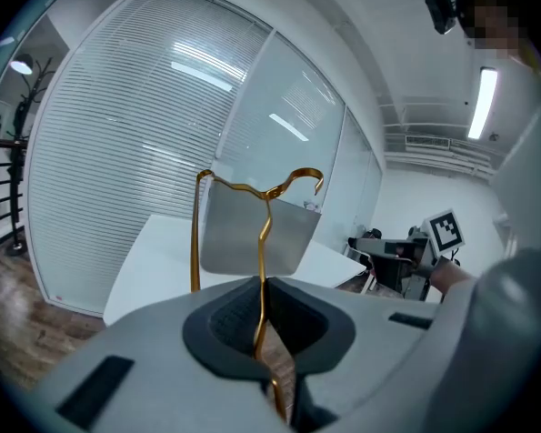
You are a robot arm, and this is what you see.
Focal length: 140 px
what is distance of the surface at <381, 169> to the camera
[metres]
Roughly 2.416 m.
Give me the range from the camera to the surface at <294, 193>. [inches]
Roughly 42.1 in.
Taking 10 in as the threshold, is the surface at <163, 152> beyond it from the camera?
Yes.
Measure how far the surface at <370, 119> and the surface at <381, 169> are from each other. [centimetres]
Roughly 120.7 cm.
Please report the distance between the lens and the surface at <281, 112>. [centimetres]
Roughly 80.9 cm.
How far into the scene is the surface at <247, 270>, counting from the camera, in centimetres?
Roughly 37.1 cm.
